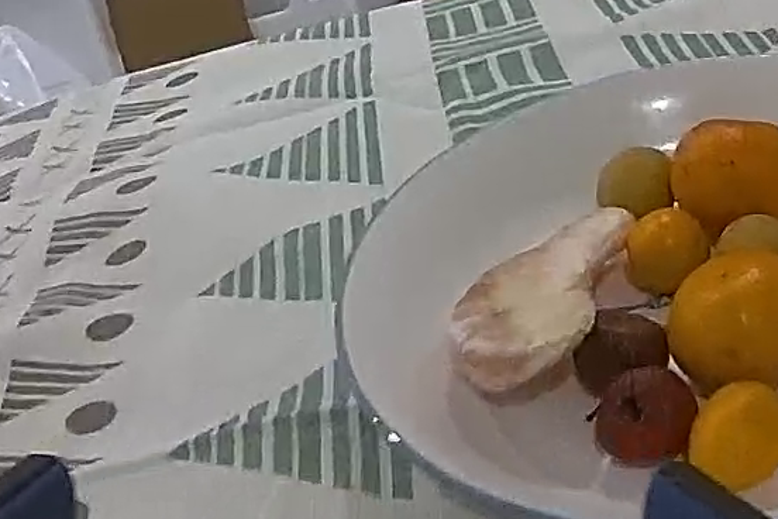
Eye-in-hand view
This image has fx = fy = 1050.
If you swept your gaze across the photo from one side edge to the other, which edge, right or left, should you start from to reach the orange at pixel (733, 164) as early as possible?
Right.

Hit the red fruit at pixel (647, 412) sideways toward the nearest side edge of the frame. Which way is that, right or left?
Right.

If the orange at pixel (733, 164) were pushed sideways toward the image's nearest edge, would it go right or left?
Right.

